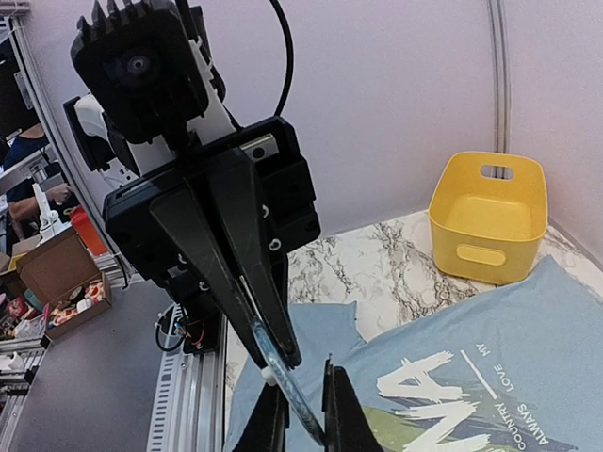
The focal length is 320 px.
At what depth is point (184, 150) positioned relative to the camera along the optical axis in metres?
0.145

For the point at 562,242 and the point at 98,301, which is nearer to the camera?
the point at 562,242

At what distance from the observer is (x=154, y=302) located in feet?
2.193

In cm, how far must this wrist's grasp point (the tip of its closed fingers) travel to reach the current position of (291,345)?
1.4

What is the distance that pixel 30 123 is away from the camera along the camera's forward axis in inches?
24.45

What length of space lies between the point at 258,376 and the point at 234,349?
80 millimetres

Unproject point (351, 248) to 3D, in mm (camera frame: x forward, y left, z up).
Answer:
(669, -121, -51)

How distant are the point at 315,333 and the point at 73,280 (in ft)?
2.187

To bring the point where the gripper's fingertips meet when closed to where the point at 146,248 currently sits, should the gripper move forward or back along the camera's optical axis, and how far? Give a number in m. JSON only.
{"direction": "forward", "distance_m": 0.049}

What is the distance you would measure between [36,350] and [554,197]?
128.9 cm

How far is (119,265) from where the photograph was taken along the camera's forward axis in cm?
75.2

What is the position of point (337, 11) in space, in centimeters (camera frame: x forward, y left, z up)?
(53.8, -8.6, 41.4)

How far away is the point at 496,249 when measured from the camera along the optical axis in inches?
16.81

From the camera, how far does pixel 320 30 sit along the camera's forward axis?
55.6 cm

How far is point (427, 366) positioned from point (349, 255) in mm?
296

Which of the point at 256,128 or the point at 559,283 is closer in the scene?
the point at 256,128

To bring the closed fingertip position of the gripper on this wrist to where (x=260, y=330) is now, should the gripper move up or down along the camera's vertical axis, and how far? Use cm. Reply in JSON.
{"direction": "up", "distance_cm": 2.0}

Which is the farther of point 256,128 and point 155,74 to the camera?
point 256,128

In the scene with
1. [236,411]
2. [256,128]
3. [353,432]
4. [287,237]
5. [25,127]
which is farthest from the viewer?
[25,127]

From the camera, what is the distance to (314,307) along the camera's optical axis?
1.820 ft

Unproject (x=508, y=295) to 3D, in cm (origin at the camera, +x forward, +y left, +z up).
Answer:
(44.8, -35.5, -11.9)

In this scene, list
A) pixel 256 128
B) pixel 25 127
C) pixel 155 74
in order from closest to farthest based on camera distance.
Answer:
pixel 155 74 → pixel 256 128 → pixel 25 127

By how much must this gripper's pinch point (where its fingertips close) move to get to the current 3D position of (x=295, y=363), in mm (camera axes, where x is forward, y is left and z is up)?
(6, 1, 6)

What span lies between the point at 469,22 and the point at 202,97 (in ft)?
2.457

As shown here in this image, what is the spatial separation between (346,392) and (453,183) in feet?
2.235

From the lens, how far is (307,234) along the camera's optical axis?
18.1 cm

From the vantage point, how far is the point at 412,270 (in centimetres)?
57.2
